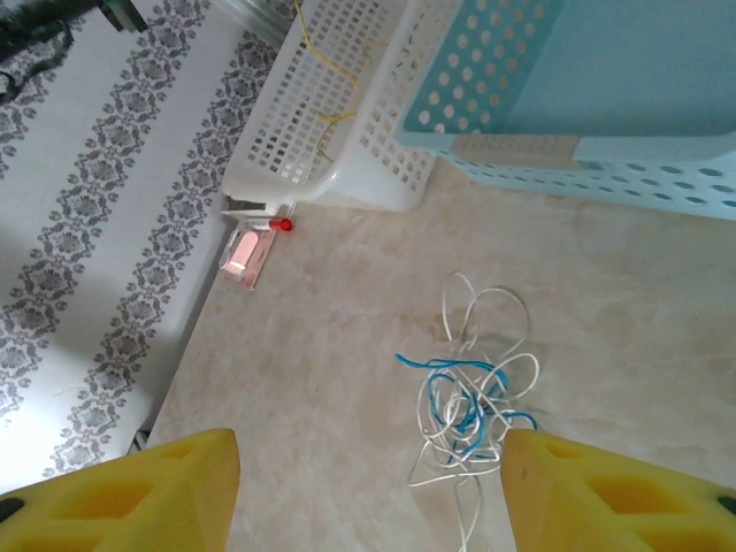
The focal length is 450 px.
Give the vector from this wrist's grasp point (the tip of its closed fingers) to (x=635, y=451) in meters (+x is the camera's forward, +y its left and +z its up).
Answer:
(0.113, -0.123, -0.043)

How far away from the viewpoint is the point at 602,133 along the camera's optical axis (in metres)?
0.280

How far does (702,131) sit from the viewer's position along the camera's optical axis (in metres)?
0.235

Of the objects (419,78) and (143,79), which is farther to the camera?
(143,79)

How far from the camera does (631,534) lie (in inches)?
2.22

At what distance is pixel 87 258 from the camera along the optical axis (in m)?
0.678

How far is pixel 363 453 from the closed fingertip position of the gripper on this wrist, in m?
0.260

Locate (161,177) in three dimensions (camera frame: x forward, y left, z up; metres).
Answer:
(0.730, 0.335, 0.167)

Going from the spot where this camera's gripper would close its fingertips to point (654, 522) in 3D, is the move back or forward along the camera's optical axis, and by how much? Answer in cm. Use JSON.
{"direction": "back", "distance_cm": 3.5}

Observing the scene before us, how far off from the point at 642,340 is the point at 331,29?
486 mm

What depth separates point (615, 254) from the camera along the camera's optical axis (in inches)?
9.77

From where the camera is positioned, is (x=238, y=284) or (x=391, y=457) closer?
(x=391, y=457)

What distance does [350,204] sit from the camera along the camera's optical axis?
41.8 centimetres

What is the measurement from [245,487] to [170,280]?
0.429 meters

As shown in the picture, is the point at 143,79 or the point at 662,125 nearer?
the point at 662,125

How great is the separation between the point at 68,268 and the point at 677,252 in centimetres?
74.4

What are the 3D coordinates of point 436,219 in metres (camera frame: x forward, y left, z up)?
(0.373, -0.056, 0.051)

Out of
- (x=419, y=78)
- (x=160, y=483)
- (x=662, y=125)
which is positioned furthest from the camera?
(x=419, y=78)

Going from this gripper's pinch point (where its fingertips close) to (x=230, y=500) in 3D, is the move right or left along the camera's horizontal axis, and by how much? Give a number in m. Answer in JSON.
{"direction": "left", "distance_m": 0.028}

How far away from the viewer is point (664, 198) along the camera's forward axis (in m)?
0.219

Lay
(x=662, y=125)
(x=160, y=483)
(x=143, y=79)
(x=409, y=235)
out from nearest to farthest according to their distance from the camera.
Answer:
(x=160, y=483)
(x=662, y=125)
(x=409, y=235)
(x=143, y=79)

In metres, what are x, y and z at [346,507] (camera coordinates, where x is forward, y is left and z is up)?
(0.328, 0.016, -0.165)

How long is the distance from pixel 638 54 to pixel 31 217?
2.418 feet

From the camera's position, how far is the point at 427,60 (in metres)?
0.338

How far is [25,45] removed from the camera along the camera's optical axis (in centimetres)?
30.4

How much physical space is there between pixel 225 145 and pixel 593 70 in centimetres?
63.7

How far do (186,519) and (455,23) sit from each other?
330 millimetres
